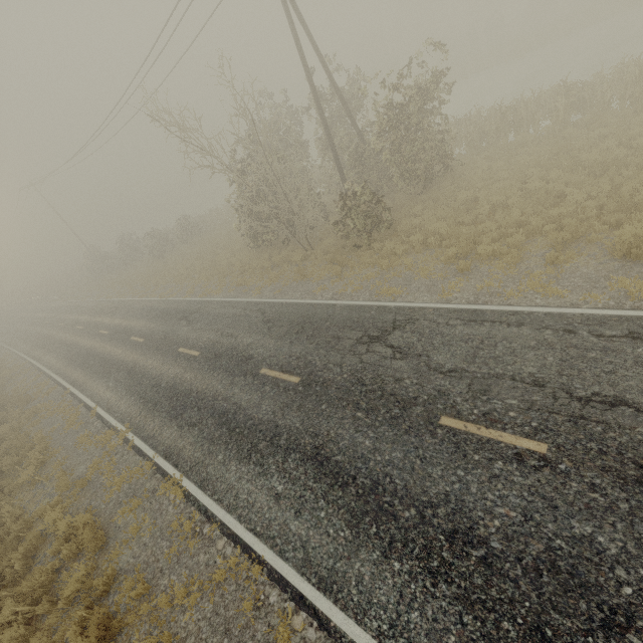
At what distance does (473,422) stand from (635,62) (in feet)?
64.1

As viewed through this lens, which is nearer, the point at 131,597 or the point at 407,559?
the point at 407,559

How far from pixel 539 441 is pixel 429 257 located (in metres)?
7.75

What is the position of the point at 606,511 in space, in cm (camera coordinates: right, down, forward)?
(389, 260, 439)

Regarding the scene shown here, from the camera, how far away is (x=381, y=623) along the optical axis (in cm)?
458

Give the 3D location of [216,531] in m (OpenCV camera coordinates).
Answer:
(-2.26, 4.54, 6.93)

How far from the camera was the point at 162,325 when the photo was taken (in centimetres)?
1756

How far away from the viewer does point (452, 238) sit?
38.3ft

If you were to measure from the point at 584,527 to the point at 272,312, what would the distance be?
1093 cm

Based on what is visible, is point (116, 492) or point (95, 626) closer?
point (95, 626)

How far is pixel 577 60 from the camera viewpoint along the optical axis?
24.9m

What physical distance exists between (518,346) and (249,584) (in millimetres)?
7158

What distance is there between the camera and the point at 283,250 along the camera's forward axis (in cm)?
1838

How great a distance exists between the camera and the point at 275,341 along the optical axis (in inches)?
447

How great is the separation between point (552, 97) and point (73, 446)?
2761 centimetres

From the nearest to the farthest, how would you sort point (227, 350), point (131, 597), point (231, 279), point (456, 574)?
point (456, 574)
point (131, 597)
point (227, 350)
point (231, 279)

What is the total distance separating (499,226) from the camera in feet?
37.2

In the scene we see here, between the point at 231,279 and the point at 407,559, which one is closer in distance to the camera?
the point at 407,559

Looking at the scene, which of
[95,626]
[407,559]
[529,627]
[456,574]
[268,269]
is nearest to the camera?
[529,627]

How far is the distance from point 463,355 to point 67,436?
50.0 feet

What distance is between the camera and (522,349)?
273 inches

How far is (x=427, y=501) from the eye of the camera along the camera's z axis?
214 inches
